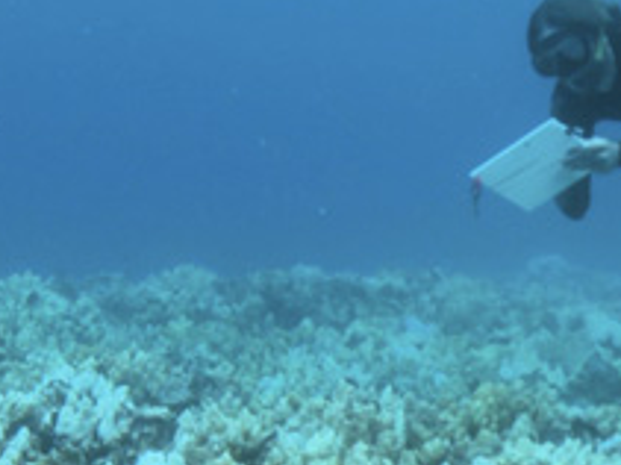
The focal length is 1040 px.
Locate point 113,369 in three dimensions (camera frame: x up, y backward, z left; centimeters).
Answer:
(-106, -894, 141)

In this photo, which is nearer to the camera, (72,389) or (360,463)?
(360,463)

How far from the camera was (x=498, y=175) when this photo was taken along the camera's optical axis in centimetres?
681

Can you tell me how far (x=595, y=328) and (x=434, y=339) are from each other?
3264 mm

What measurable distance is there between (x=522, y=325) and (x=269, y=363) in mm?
5561

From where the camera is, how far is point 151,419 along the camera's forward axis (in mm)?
6635

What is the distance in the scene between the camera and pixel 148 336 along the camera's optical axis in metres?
12.9

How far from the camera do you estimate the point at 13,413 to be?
6.35m

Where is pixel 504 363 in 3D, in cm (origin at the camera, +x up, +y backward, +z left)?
(-139, -1088, -204)

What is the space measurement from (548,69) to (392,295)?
33.6 ft

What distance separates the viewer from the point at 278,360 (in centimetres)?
1074

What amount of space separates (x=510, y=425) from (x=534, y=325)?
8604 mm

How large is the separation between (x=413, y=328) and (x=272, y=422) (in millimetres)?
7908

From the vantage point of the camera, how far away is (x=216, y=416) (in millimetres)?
5896

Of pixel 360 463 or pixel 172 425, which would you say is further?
pixel 172 425

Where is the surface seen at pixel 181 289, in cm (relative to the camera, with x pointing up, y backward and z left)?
(-82, -1631, 170)

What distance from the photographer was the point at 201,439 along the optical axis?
563cm

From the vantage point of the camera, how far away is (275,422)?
6049mm

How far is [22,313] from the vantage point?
13.5 m

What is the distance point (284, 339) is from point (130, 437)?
5.78 m
